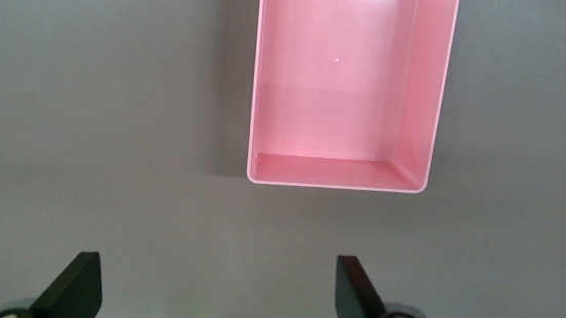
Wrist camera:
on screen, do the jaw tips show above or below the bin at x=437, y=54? below
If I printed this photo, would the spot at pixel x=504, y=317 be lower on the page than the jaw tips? yes
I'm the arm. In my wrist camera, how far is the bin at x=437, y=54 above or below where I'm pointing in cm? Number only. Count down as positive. -9.9
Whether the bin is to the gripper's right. yes
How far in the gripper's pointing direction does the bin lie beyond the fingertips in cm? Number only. 34.8
